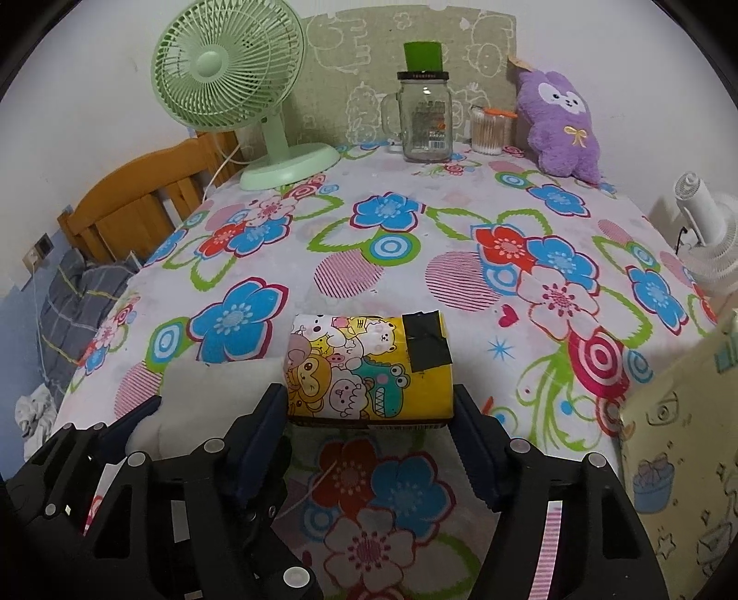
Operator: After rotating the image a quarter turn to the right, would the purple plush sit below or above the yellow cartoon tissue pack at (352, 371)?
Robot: below
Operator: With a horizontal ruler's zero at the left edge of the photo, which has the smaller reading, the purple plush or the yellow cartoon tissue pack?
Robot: the yellow cartoon tissue pack
